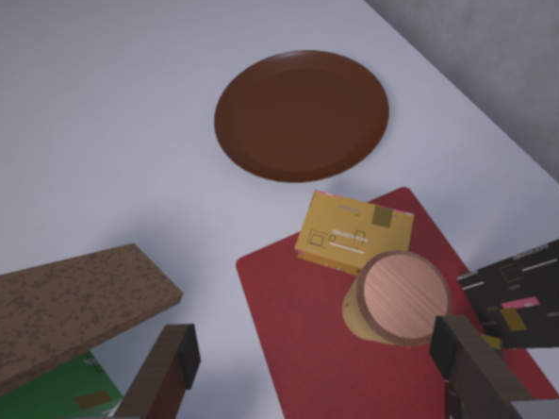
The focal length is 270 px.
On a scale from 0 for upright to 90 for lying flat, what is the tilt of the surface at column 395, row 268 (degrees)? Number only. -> 90
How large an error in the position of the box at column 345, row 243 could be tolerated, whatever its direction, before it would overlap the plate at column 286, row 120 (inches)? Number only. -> 0.9
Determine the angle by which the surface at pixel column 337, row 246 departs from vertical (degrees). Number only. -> 90
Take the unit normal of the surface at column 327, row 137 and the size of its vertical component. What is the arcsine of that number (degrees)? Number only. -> 90
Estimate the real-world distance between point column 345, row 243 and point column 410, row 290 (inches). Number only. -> 4.5
